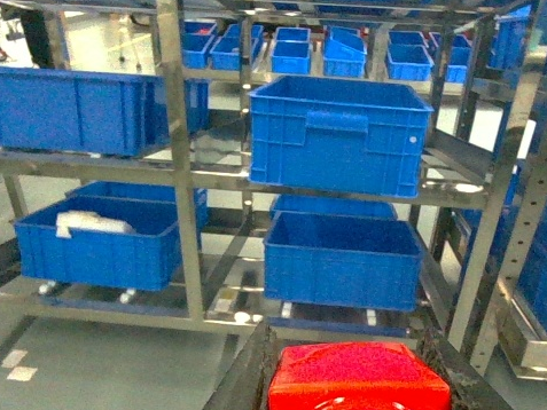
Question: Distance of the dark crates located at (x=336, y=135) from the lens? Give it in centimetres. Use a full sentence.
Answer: Looking through the camera, the dark crates located at (x=336, y=135) are about 80.6 centimeters away.

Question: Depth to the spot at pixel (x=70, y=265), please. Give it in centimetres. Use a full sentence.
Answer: The camera depth at the spot at pixel (x=70, y=265) is 129.0 centimeters.

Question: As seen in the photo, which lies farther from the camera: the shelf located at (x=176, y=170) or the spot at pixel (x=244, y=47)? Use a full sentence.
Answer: For the shelf located at (x=176, y=170) versus the spot at pixel (x=244, y=47), the deeper object is the spot at pixel (x=244, y=47).

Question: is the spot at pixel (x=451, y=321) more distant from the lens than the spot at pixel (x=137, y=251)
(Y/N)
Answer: N

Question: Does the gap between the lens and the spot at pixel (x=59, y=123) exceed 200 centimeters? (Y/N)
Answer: N

